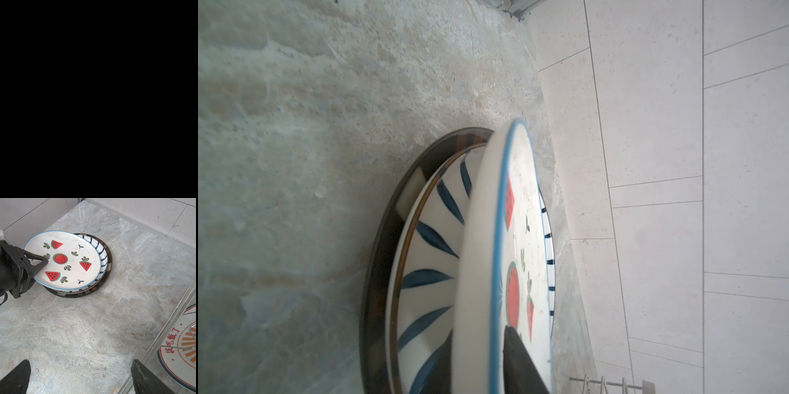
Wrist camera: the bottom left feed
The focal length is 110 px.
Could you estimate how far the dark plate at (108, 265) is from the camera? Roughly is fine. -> 13 in
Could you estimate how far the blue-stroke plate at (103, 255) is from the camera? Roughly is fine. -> 13 in
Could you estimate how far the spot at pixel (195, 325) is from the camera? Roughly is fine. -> 10 in
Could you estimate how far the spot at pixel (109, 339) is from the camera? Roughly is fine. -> 11 in
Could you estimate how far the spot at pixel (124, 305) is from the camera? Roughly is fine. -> 12 in
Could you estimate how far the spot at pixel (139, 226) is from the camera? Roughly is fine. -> 17 in
